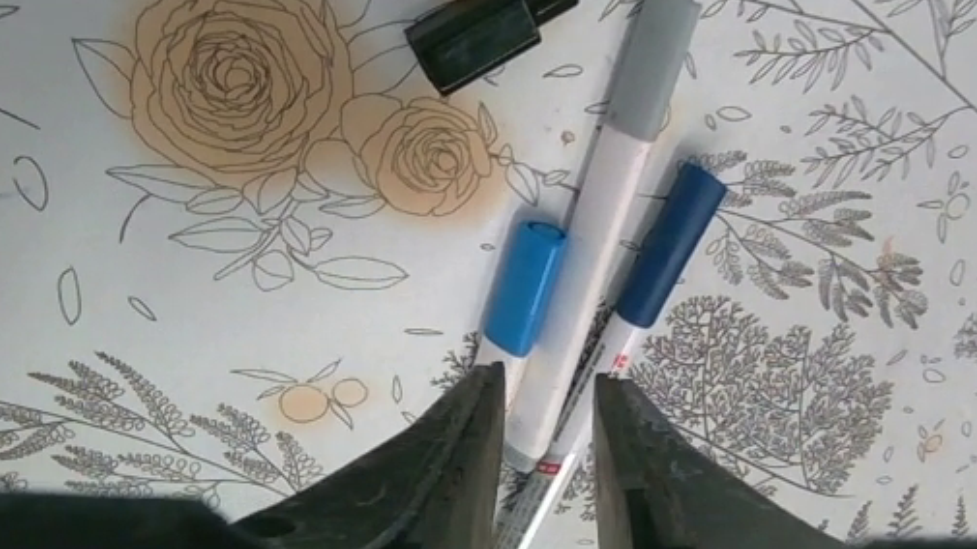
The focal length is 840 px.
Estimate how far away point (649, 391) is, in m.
0.23
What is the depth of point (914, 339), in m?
0.26
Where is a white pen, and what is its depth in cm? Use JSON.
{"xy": [662, 31], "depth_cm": 17.7}
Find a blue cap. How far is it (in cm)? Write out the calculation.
Position in the image: (697, 190)
Edges: (630, 321), (707, 173)
Apparent size = sqrt((707 - 630)**2 + (321 - 173)**2) = 167 px
Actual size ~ 4.0 cm
Depth = focal length * actual size / apparent size = 840 * 4.0 / 167 = 20.1 cm
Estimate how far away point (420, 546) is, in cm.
7.6
